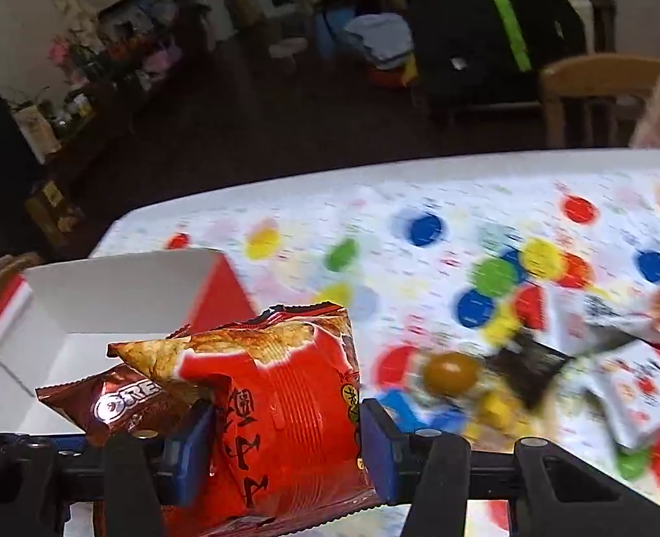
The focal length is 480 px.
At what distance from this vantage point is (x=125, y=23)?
326.1cm

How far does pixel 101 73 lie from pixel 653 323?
3349mm

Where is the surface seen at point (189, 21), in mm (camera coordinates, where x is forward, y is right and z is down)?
(3798, -1194, -2215)

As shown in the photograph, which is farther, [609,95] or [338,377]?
[609,95]

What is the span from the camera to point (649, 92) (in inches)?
27.15

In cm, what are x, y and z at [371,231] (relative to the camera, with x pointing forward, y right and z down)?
(53.1, 4.6, -4.0)

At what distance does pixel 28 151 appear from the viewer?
2.066 meters

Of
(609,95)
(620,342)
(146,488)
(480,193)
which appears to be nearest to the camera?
(146,488)

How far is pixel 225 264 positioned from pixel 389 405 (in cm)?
17.5

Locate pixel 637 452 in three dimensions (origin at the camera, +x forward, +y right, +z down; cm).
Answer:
(28.4, 22.8, 12.8)

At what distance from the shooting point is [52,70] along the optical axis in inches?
102.48

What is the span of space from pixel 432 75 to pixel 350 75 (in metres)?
1.134

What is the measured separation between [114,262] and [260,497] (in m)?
0.376

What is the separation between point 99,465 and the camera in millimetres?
78

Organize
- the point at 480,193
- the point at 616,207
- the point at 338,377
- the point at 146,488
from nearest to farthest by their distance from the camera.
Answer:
1. the point at 146,488
2. the point at 338,377
3. the point at 616,207
4. the point at 480,193

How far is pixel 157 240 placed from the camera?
2.086 feet

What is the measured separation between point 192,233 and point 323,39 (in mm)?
3222

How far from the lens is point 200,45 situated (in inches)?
155.52

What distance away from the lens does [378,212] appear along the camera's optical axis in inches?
21.64

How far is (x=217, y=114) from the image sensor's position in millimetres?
2852

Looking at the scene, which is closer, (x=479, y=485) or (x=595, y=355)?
(x=479, y=485)

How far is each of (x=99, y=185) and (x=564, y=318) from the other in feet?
9.084

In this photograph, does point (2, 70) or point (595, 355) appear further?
point (2, 70)
